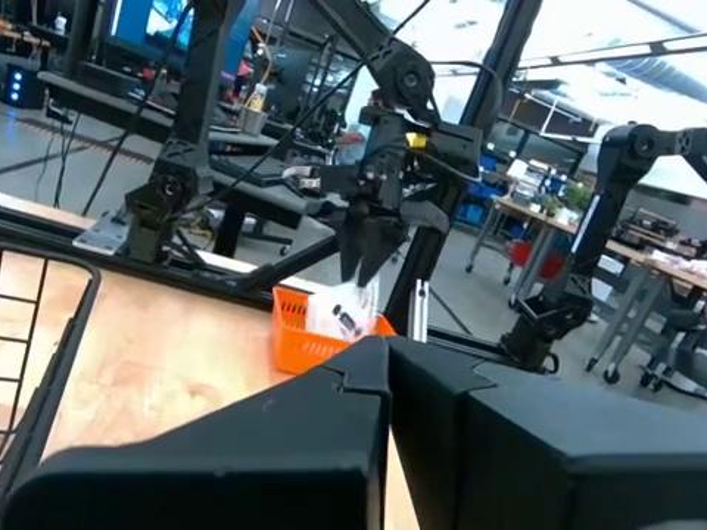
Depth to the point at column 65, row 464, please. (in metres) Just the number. 0.037
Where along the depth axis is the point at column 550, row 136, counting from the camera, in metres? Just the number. 4.986
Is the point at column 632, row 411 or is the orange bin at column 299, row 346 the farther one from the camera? orange bin at column 299, row 346
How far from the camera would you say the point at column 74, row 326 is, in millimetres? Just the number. 240
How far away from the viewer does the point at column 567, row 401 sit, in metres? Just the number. 0.061
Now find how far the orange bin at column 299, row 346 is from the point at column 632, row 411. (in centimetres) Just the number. 46.9
